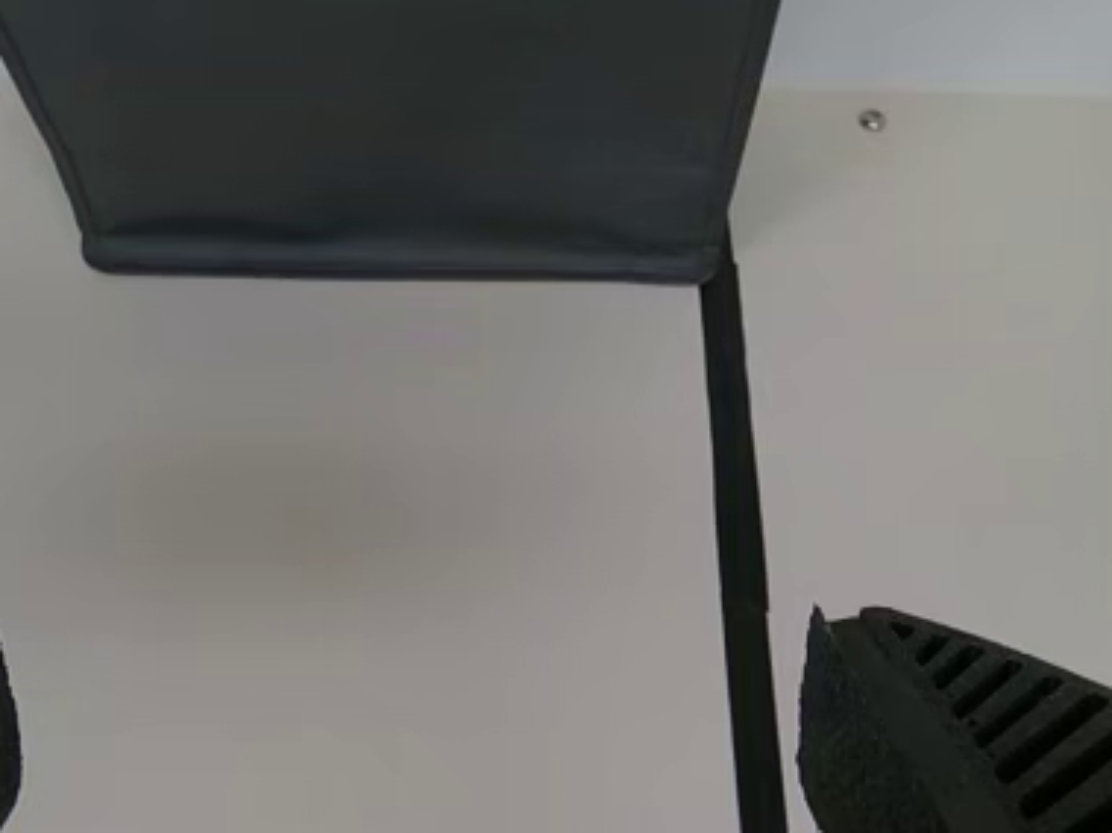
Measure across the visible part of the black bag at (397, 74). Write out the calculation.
Actual size ≈ 28.6 cm
Edges: (13, 74), (758, 74)
Size in the image = 758 − 13 = 745 px
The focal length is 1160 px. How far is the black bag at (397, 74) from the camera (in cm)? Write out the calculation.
Distance = focal length × actual size ÷ size in the image = 1160 × 28.6 ÷ 745 = 44.5 cm
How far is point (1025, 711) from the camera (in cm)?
9.5
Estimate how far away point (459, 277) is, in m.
0.53
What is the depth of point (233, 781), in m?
0.44
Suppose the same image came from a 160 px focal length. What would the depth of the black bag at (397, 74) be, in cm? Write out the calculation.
Distance = focal length × actual size ÷ size in the image = 160 × 28.6 ÷ 745 = 6.1 cm
